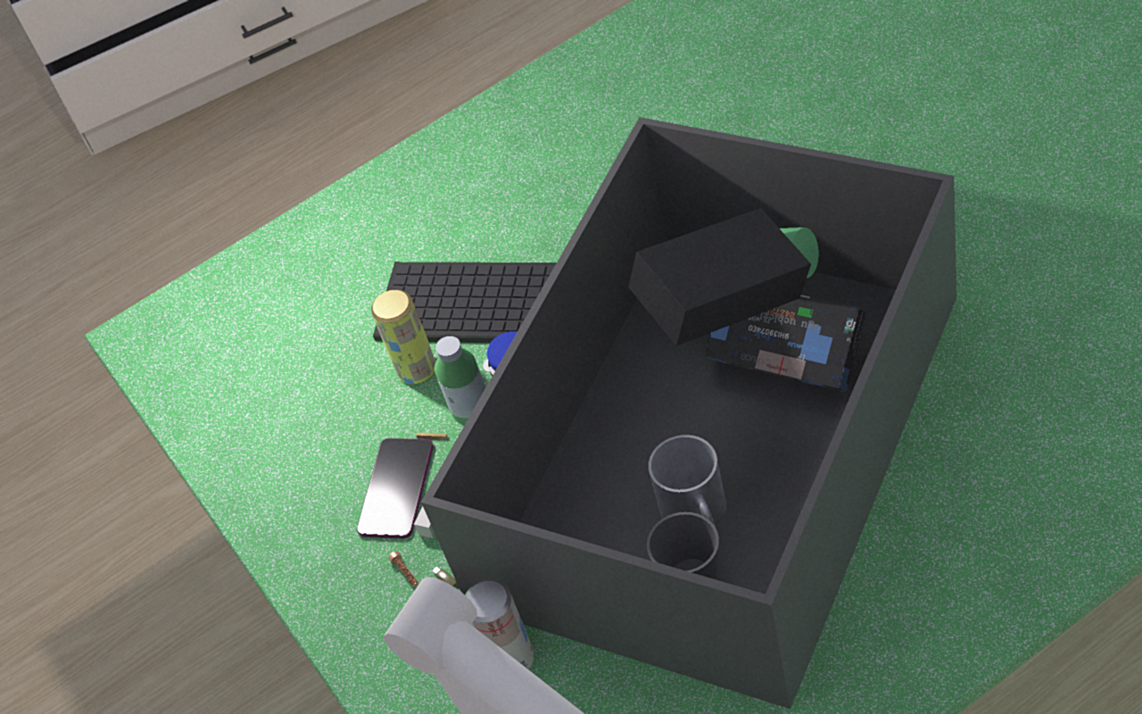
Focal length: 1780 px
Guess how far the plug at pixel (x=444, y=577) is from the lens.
It's about 2.10m away.
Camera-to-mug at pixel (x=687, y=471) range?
Maybe 2.10m.
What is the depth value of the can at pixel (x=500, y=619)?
1.91m, roughly.
